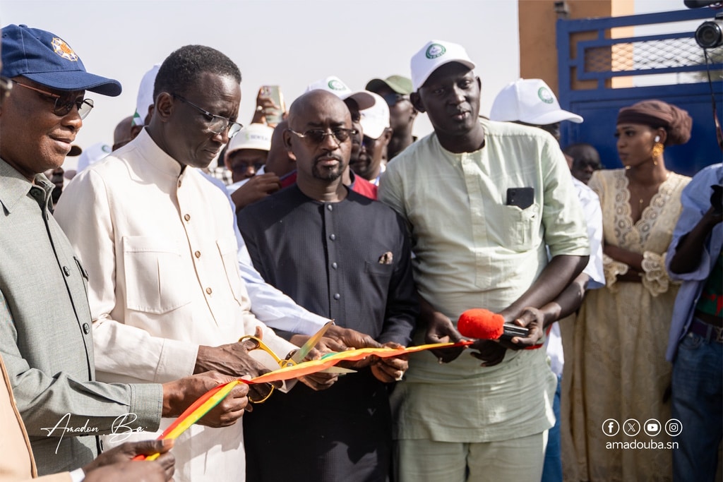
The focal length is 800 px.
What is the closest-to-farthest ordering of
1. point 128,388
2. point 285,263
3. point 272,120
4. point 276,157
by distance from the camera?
point 128,388 → point 285,263 → point 276,157 → point 272,120

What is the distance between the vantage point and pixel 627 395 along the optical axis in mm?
5902

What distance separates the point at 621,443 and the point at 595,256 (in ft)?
5.79

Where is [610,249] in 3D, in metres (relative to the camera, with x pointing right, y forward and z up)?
(1.85, 5.91, -0.06)

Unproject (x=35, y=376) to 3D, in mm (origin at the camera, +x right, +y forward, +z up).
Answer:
(-913, 2230, -380)

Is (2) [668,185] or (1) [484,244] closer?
(1) [484,244]

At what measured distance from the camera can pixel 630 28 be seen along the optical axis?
8391mm

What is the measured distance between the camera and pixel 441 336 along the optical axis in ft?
13.1

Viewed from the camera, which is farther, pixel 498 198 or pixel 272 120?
pixel 272 120

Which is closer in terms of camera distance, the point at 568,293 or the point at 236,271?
the point at 236,271

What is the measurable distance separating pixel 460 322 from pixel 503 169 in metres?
0.93

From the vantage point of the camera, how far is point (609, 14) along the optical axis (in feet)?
29.1

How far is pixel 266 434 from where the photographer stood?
3727 mm

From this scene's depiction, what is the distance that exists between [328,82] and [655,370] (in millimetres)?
3160

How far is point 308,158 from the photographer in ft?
13.1

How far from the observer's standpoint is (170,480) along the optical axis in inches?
90.9

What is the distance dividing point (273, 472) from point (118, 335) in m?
1.20

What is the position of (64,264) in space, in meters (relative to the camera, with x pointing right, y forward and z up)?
(-0.93, 2.50, -0.07)

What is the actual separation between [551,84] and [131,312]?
275 inches

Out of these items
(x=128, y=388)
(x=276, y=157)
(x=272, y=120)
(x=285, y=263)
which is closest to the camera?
(x=128, y=388)

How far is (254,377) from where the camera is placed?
9.86 ft

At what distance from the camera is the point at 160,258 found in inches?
120

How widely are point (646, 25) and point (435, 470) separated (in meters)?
4.53
